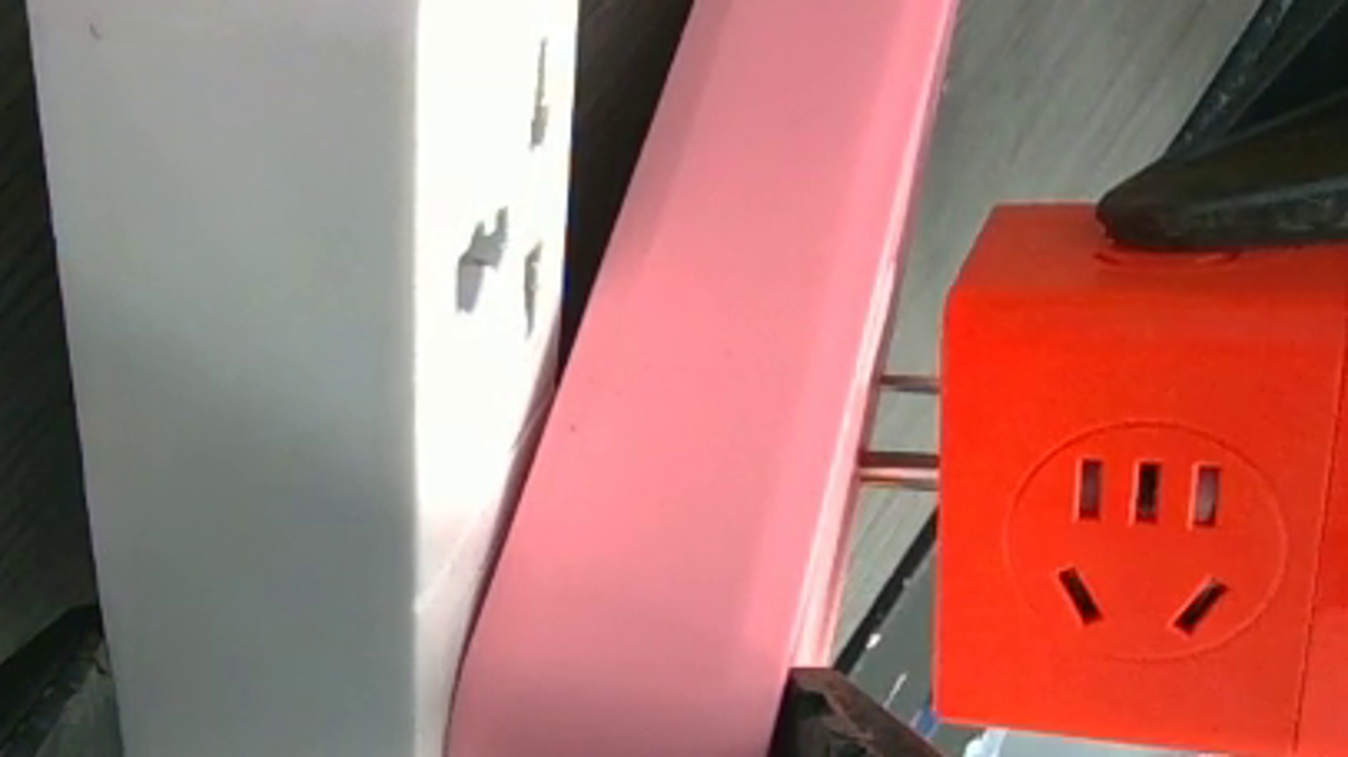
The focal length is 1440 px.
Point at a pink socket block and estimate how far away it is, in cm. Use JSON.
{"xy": [655, 615], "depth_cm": 13.6}
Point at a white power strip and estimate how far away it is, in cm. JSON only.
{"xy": [293, 1], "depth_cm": 9.9}
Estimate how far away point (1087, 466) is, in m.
0.17
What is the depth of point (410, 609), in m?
0.12
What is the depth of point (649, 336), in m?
0.15
